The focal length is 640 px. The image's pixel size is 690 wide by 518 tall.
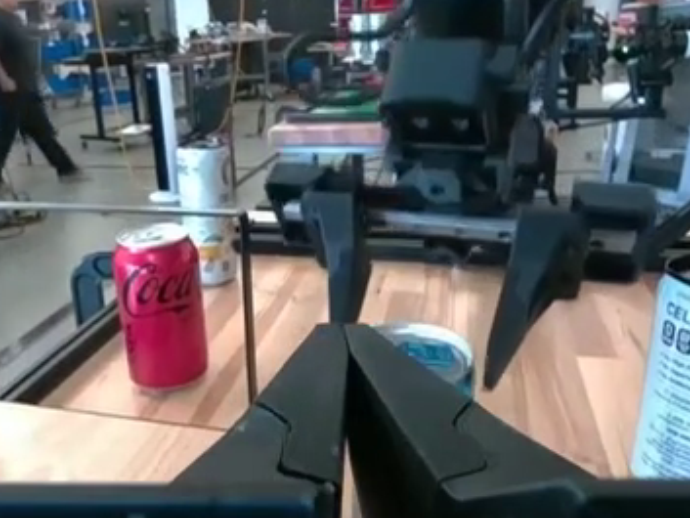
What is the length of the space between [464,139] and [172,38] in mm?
4752

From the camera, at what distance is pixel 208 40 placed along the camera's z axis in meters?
4.567

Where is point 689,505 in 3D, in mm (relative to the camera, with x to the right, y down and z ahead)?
(19, 14, 37)

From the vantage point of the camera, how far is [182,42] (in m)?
4.629

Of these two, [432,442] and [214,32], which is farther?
[214,32]

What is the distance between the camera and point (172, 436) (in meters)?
0.366

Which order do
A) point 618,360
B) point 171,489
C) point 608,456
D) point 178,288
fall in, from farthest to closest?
point 618,360, point 178,288, point 608,456, point 171,489

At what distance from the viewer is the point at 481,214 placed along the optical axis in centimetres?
30.7

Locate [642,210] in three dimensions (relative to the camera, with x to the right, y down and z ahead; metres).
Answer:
(0.123, -0.021, 0.276)

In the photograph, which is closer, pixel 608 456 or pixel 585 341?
pixel 608 456

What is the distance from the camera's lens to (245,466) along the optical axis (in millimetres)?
60

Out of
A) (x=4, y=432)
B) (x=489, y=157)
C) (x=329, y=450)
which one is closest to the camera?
(x=329, y=450)

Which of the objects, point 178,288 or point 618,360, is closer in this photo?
point 178,288

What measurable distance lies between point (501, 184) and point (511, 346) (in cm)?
8.0

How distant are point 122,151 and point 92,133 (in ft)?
0.937

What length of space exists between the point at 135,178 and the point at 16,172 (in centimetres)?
98.7

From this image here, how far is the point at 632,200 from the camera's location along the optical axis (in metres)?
0.277

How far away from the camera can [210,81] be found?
4629 mm

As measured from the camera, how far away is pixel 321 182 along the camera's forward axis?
0.317 meters

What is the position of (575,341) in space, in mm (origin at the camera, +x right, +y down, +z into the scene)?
(198, 71, 570)

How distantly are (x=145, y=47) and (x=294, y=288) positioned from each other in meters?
4.407

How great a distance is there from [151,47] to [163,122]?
2.653 feet

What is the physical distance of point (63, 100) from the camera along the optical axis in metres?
5.261
